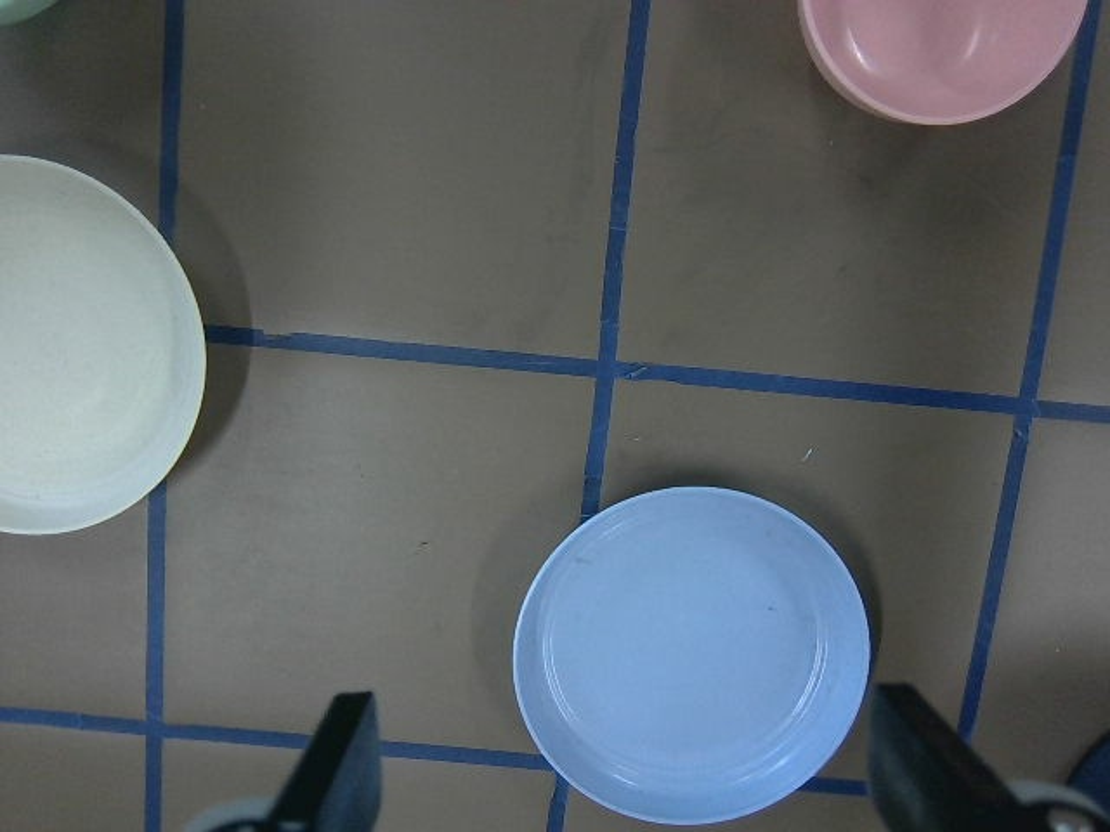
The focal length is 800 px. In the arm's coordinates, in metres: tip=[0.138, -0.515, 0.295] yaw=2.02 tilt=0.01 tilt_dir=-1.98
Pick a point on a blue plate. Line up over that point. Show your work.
Blue plate: at (691, 649)
Spot straight below the gripper: (585, 472)
Gap right in the image ≈ 0.061 m
Gap up in the image ≈ -0.107 m
Image right, in the arm's axes = (cos(yaw), sin(yaw)) = (cos(2.02), sin(2.02)) = (-0.434, 0.901)
Image up, in the arm's axes = (-sin(yaw), cos(yaw)) = (-0.901, -0.434)
Move = gap right × image right + gap up × image up = 0.061 × (-0.434, 0.901) + (-0.107) × (-0.901, -0.434) = (0.070, 0.101) m
Goal = tip + move = (0.138, -0.515) + (0.070, 0.101) = (0.208, -0.414) m
Length of the move = √(0.070² + 0.101²) = 0.123 m
Already lined up (within 0.02 m)? 0.123 ≥ 0.02, so no
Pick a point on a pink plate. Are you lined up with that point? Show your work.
Pink plate: at (927, 61)
Spot straight below the gripper: (585, 472)
Gap right in the image ≈ 0.185 m
Gap up in the image ≈ 0.220 m
Image right, in the arm's axes = (cos(yaw), sin(yaw)) = (cos(2.02), sin(2.02)) = (-0.434, 0.901)
Image up, in the arm's axes = (-sin(yaw), cos(yaw)) = (-0.901, -0.434)
Move = gap right × image right + gap up × image up = 0.185 × (-0.434, 0.901) + 0.220 × (-0.901, -0.434) = (-0.279, 0.071) m
Goal = tip + move = (0.138, -0.515) + (-0.279, 0.071) = (-0.141, -0.444) m
Length of the move = √((-0.279)² + 0.071²) = 0.288 m
Lined up (within 0.02 m)? 0.288 ≥ 0.02, so no
